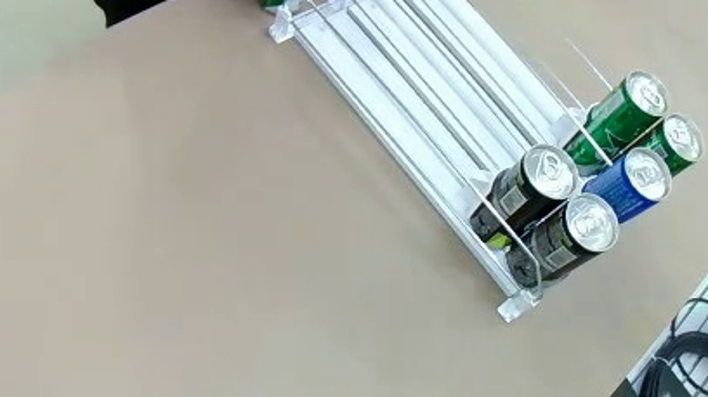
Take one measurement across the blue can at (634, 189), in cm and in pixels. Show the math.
Physical span ≈ 4.7 cm
Edges: (615, 163), (647, 206)
Apparent span = √((647 - 615)² + (206 - 163)²) = 54 px
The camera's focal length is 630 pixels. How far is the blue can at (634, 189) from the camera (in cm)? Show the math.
Distance = focal length × physical span / apparent span = 630 × 4.7 / 54 = 54.8 cm
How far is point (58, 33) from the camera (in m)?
1.39
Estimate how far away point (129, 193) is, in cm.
50.2
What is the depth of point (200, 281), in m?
0.50
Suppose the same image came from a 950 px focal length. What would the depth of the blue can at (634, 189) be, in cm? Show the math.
Distance = focal length × physical span / apparent span = 950 × 4.7 / 54 = 82.7 cm
